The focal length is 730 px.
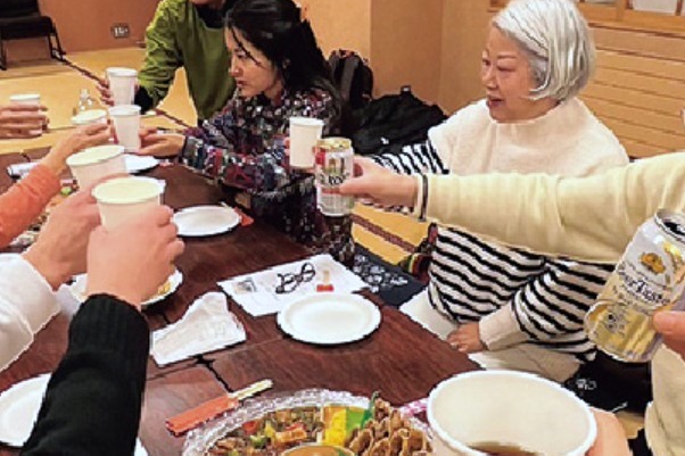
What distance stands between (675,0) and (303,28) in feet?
9.85

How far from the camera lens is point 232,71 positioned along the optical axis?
2.42 m

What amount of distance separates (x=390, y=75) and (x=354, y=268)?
10.8ft

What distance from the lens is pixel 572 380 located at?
2218 millimetres

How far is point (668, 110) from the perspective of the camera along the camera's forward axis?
4430mm

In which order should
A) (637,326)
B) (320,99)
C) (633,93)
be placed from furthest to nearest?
(633,93)
(320,99)
(637,326)

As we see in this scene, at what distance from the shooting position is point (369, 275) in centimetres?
282

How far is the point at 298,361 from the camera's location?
143cm

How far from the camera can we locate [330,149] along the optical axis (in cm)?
165

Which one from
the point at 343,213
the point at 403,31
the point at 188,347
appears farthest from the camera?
the point at 403,31

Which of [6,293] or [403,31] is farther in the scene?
[403,31]

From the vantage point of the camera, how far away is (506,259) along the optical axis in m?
2.04

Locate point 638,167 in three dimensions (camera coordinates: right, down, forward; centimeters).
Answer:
(63, -13, 160)

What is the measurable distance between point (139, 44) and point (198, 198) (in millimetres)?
7648

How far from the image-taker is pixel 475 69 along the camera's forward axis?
18.4 ft

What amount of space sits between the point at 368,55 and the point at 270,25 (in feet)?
11.0

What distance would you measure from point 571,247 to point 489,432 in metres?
0.94

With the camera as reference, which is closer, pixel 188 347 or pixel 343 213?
pixel 188 347

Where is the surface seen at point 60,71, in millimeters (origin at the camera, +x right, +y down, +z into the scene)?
(-3136, -1736, 8123)

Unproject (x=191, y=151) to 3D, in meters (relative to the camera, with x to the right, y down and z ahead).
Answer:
(-0.48, -0.24, 2.30)

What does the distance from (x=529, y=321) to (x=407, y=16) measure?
411 cm

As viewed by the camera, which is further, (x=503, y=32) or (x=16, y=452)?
(x=503, y=32)

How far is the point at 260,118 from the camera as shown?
2488 mm
